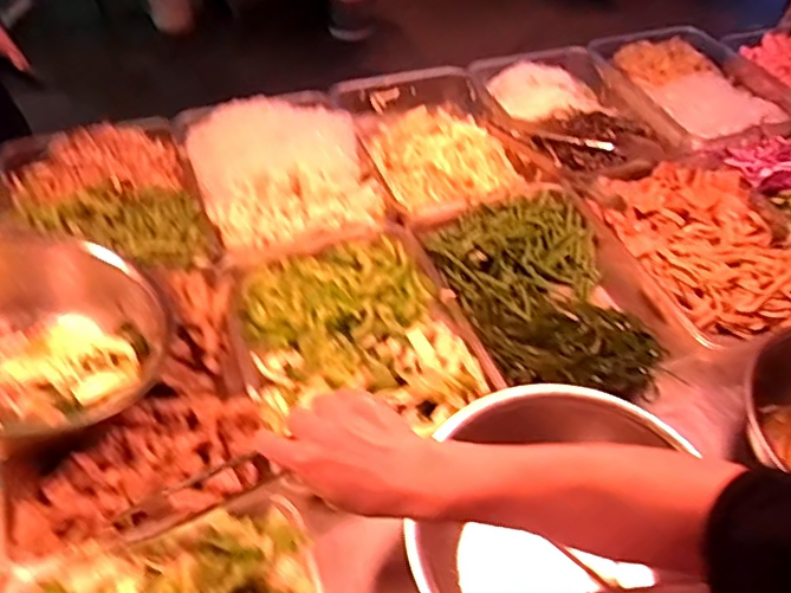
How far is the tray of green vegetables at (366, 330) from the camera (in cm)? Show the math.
Edge pixels: (240, 369), (498, 369)
True size ≈ 30.9 cm
Size in the image = 498 - 240 = 258 px
Focal length ≈ 680 px
Depth = focal length · true size / size in the image = 680 · 30.9 / 258 = 81.4 cm
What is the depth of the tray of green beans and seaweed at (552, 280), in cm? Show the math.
Edge pixels: (478, 203), (629, 398)
True size ≈ 32.0 cm
Size in the image = √((629 - 478)² + (398 - 203)²) = 247 px
Depth = focal length · true size / size in the image = 680 · 32.0 / 247 = 88.1 cm
